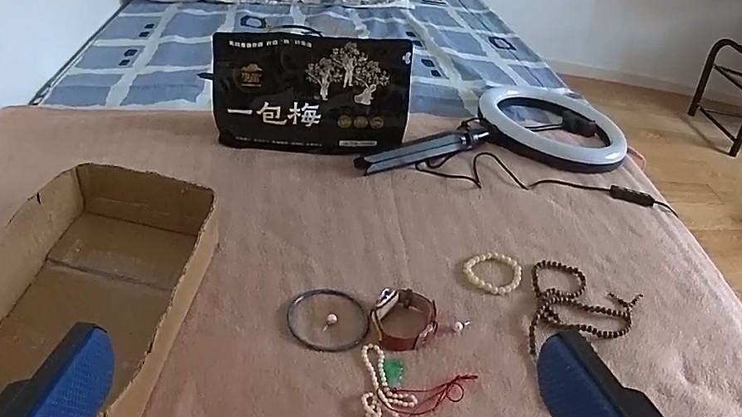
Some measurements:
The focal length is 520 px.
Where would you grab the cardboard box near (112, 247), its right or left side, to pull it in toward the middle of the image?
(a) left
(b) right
b
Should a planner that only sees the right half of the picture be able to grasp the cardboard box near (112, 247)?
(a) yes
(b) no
b
